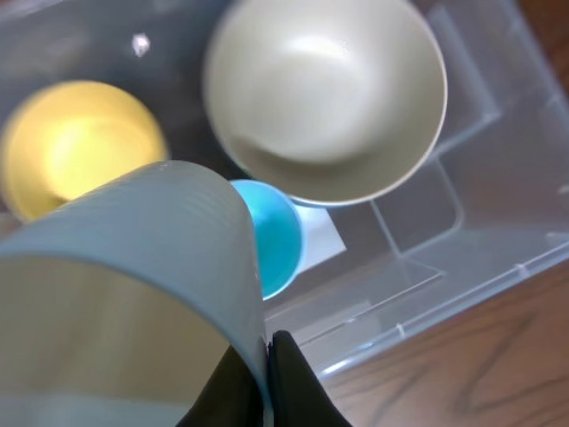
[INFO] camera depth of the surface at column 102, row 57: 347 mm
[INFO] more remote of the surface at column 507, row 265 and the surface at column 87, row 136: the surface at column 87, row 136
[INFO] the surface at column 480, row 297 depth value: 229 mm
